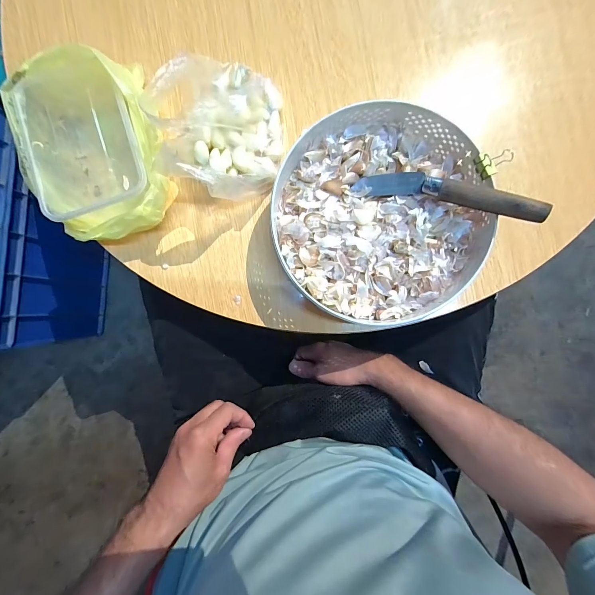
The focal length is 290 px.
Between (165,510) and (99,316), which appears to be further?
(99,316)

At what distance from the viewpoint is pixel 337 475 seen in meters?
0.288

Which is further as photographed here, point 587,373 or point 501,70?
point 587,373

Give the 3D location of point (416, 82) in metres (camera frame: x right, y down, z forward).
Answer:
(0.150, -0.271, 0.370)

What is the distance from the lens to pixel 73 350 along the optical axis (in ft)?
2.997

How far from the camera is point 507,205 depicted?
0.902 feet

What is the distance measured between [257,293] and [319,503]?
0.232 m

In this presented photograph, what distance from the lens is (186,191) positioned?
1.259 ft

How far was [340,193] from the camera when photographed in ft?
1.123

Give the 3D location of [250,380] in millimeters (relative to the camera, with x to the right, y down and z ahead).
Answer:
(-74, 131, 459)

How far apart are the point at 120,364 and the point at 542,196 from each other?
105.0cm

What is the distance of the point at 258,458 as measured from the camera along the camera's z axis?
36.5 cm

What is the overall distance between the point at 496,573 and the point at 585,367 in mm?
988

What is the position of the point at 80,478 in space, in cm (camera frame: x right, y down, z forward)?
(-66.8, 55.8, 90.1)

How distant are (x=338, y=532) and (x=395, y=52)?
20.62 inches

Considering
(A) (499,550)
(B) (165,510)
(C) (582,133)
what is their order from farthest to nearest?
1. (A) (499,550)
2. (C) (582,133)
3. (B) (165,510)

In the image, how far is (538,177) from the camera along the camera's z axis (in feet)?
1.185

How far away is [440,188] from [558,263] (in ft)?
2.737

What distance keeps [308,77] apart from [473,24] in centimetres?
21.9

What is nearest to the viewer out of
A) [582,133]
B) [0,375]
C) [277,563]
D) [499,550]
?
[277,563]

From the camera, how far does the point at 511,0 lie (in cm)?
37.2

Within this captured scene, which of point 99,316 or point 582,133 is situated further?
point 99,316

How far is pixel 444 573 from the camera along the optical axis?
0.189 meters
